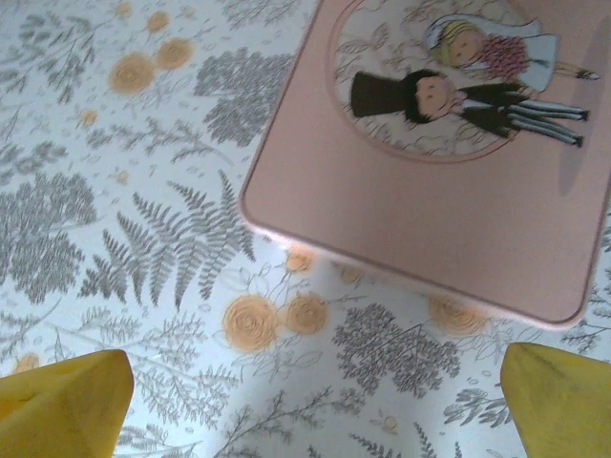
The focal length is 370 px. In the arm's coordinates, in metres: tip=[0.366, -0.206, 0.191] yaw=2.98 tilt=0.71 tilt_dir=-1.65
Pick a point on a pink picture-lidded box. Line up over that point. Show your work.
Pink picture-lidded box: at (430, 191)
Where the gripper would land: (331, 339)
Offset right in the image ≈ 0.055 m
Offset up in the image ≈ 0.076 m
Image right, in the arm's axes = (cos(yaw), sin(yaw)) = (cos(2.98), sin(2.98)) = (-0.987, 0.161)
Image up, in the arm's axes = (-sin(yaw), cos(yaw)) = (-0.161, -0.987)
Move = offset right × image right + offset up × image up = 0.055 × (-0.987, 0.161) + 0.076 × (-0.161, -0.987) = (-0.067, -0.066) m
Goal = tip + move = (0.366, -0.206) + (-0.067, -0.066) = (0.299, -0.272) m
Distance to move = √((-0.067)² + (-0.066)²) = 0.094 m
Lined up to begin with (within 0.02 m)? 0.094 ≥ 0.02, so no
